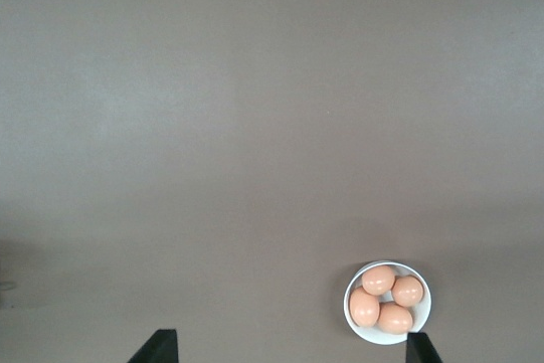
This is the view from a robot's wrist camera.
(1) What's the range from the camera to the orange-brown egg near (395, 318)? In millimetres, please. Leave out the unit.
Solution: 522
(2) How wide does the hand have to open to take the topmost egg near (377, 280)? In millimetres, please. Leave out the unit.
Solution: 45
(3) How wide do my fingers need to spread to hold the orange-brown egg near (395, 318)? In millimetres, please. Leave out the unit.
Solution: 46
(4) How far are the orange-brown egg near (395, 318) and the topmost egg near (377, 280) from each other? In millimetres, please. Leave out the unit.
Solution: 59
